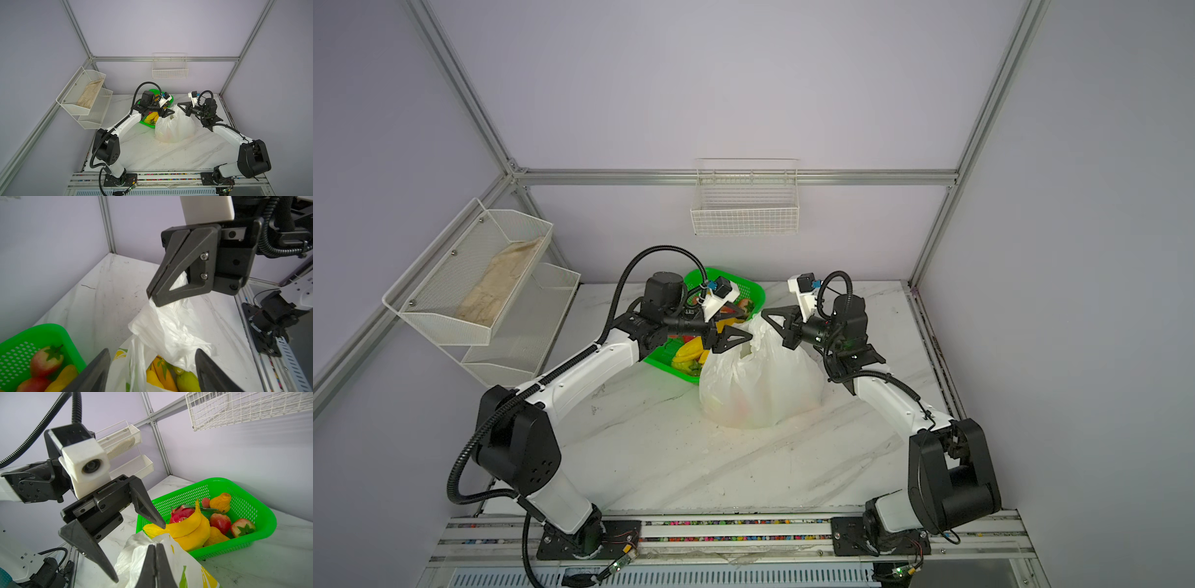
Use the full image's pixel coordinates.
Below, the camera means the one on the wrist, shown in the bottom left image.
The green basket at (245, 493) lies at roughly 33.0 cm from the camera.
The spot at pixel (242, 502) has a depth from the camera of 34.1 cm.
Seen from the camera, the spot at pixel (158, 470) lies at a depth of 83.8 cm.
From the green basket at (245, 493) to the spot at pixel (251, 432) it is 17.4 cm.
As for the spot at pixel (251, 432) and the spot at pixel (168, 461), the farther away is the spot at pixel (168, 461).
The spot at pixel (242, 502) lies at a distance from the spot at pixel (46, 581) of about 67.8 cm.
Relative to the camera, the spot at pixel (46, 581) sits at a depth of 36.3 cm.
